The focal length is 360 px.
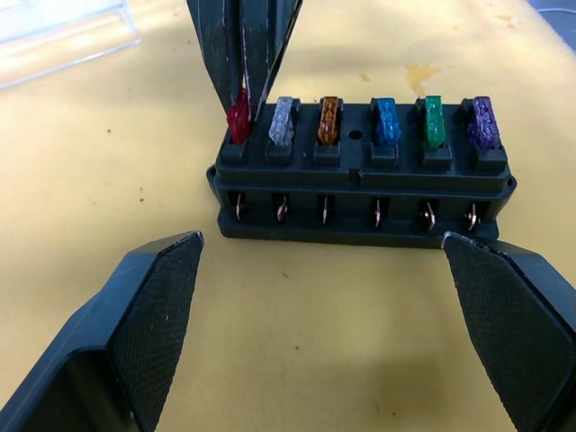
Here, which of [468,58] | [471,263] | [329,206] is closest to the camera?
[471,263]

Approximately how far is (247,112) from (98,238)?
0.073m

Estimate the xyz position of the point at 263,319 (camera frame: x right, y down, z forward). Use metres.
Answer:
(-0.008, 0.033, 0.110)

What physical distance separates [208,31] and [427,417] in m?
0.121

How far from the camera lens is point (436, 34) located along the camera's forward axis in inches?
8.03

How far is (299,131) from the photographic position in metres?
0.118

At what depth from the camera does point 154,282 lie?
0.228 ft

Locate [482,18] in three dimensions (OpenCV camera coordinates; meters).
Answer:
(0.118, -0.119, 0.213)

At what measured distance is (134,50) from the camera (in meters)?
0.206

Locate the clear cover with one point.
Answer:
(62, 36)

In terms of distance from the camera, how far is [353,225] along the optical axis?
120 mm

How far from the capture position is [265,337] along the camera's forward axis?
0.106 meters

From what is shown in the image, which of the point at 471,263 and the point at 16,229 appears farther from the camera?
the point at 16,229

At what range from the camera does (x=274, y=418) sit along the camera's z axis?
94 mm

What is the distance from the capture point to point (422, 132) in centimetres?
11.1

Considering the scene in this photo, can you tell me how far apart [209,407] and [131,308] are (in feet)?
0.166

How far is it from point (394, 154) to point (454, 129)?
0.027 m

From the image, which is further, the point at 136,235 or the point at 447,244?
the point at 136,235
